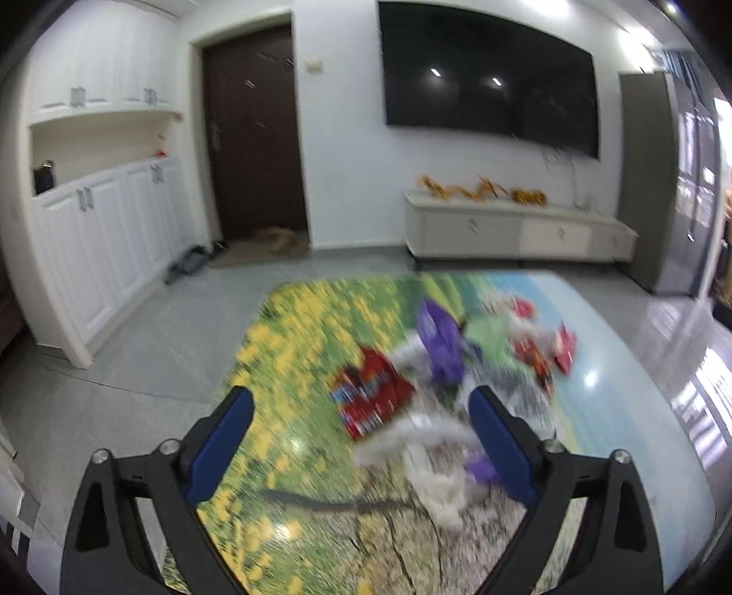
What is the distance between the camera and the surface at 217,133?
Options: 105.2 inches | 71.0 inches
71.0 inches
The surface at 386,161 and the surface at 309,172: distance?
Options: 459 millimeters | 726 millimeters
459 millimeters
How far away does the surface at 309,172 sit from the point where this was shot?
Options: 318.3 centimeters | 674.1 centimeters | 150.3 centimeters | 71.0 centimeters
150.3 centimeters
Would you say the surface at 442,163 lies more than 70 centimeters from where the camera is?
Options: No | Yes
Yes
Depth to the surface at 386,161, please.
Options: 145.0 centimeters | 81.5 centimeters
145.0 centimeters
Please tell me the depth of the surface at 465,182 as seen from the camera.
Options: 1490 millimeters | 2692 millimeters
1490 millimeters
